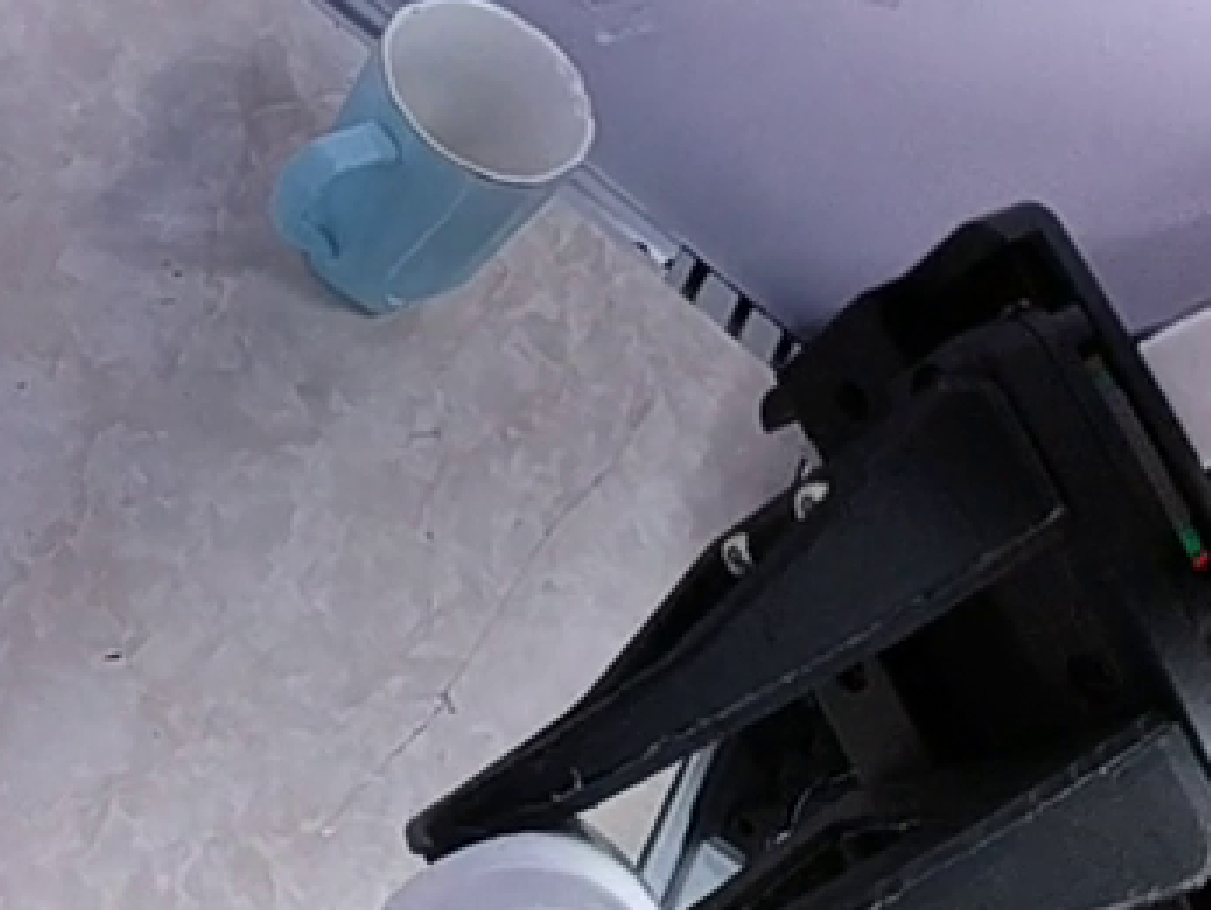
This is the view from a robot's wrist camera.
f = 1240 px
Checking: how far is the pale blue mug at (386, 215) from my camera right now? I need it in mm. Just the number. 429
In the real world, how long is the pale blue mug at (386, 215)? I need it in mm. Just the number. 125
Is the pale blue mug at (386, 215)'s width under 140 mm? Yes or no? Yes
